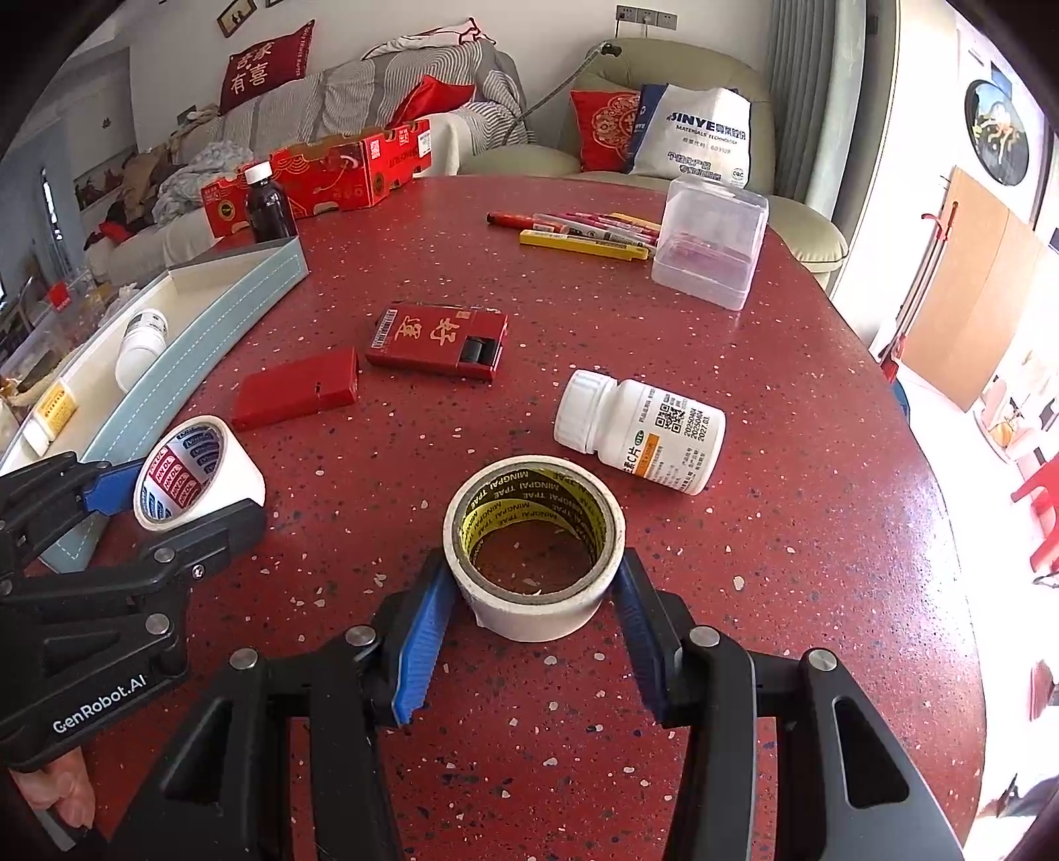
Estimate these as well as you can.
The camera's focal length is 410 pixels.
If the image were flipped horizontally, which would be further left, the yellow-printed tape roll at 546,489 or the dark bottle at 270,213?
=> The yellow-printed tape roll
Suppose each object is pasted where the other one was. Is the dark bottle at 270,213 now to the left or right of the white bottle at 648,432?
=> Right
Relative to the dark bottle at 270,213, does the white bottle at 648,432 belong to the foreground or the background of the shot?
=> The foreground
